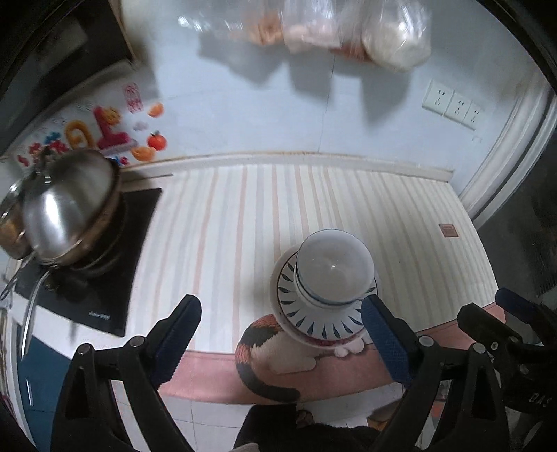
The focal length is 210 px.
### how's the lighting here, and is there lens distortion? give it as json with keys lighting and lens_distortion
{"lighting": "bright", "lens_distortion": true}

### For this image, determine the depth of the spot at pixel (300, 170). (in millimetres) Tell me briefly.
It's roughly 597 mm from the lens.

### what is distance of the point at (268, 354) to the camera
(in millimetres) Tell me briefly.
341 mm.

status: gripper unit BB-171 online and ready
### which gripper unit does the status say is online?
unit BB-171

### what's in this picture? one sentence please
a wide-angle view of a kitchen counter with a plain white bowl sitting on a dark-patterned white plate, a black cooktop with shiny metal cookware on the left, and black gripper parts in the foreground.

### How much distance separates the camera from the black cooktop at (115, 271), in millimetres? Tell me briefly.
That's 411 mm.

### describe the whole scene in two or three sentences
it's a kitchen counter seen from above through a wide, curved lens, with a white bowl on a patterned plate near the middle. a black cooktop with a shiny metal pot or kettle is on the left, and the wall behind has white panels, some colourful food pictures and a few switches or sockets. black gripper parts stick in from the bottom and right edges.

### Estimate depth: the spot at pixel (328, 325). (in millimetres) Tell me briefly.
Roughly 341 mm from the viewpoint.

